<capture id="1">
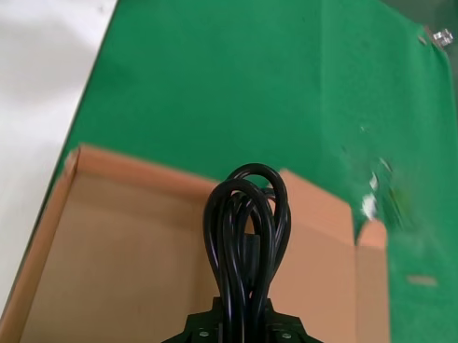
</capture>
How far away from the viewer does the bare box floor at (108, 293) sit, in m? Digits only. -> 0.33
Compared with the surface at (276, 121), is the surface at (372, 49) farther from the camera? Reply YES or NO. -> YES.
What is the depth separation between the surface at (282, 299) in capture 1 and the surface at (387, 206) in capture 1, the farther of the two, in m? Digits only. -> 0.16
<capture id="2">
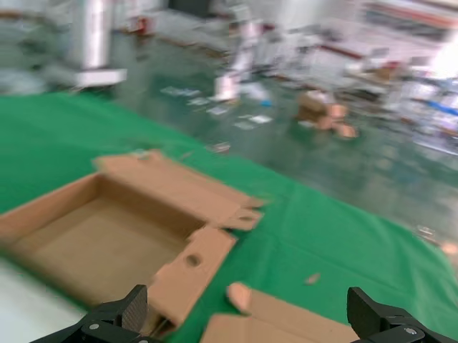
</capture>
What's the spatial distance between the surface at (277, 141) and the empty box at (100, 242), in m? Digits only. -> 3.02
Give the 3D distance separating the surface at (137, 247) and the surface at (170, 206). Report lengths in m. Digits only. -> 0.08
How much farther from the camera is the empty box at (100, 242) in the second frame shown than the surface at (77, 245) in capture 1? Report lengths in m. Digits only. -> 0.09
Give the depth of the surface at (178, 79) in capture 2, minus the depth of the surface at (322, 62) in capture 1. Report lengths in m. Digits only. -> 3.78
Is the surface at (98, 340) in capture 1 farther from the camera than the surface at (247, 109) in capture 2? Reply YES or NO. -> NO.
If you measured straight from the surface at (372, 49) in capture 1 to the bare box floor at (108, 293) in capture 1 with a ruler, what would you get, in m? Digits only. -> 0.56
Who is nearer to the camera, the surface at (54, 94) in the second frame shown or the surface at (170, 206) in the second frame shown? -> surface at (170, 206) in the second frame shown
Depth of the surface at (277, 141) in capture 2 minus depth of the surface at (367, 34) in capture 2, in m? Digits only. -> -1.82
